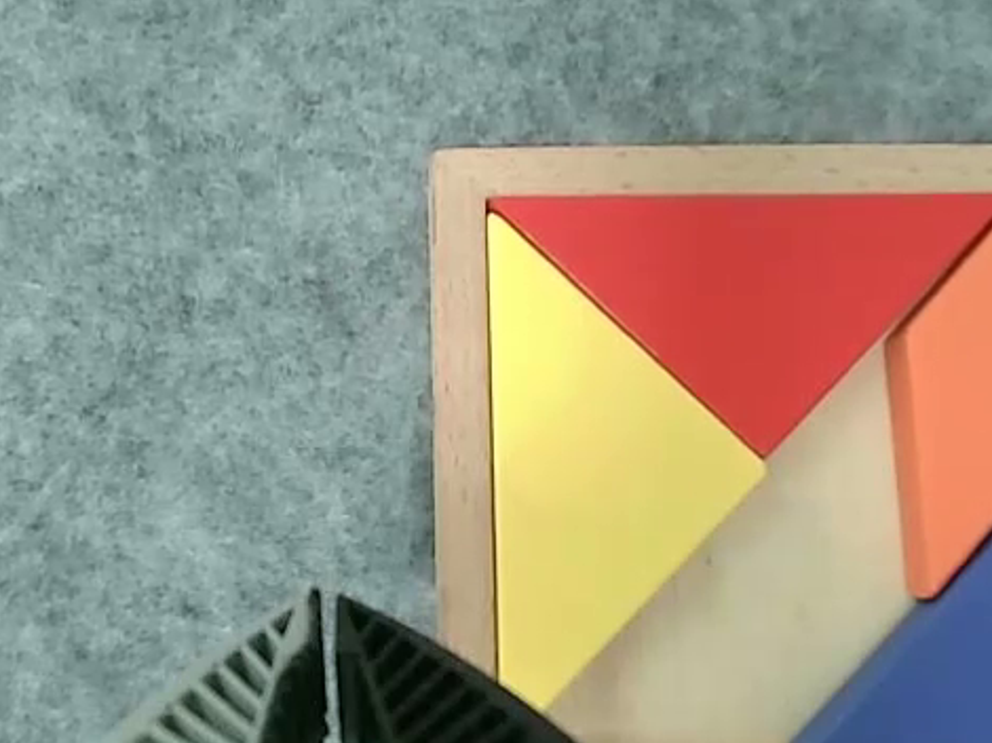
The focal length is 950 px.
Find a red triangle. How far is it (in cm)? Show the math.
Location: (756, 296)
Endpoints: (748, 197), (748, 444)
Apparent size = 444 - 197 = 247 px
Actual size ≈ 4.5 cm
Depth = focal length * actual size / apparent size = 950 * 4.5 / 247 = 17.3 cm
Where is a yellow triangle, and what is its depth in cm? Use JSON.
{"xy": [617, 471], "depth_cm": 16.9}
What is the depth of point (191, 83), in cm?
18.6
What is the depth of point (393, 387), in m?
0.18
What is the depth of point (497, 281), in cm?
17.2
